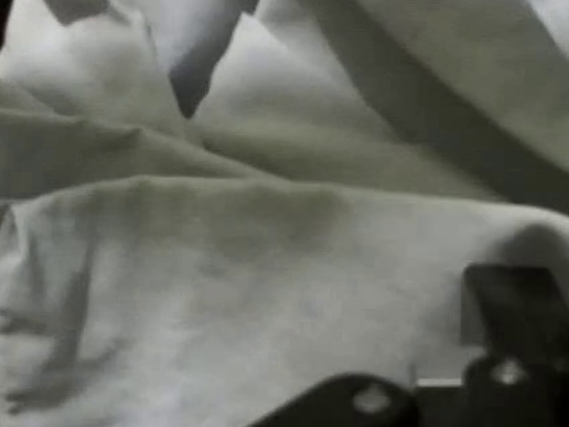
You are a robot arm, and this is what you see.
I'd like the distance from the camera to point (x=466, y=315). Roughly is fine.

16 cm.

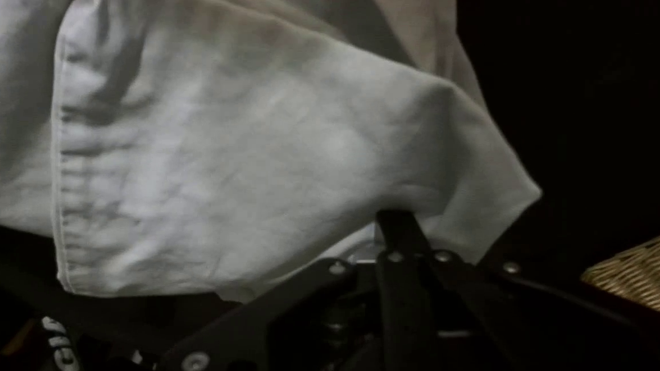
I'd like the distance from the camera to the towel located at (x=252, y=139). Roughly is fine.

16 cm.

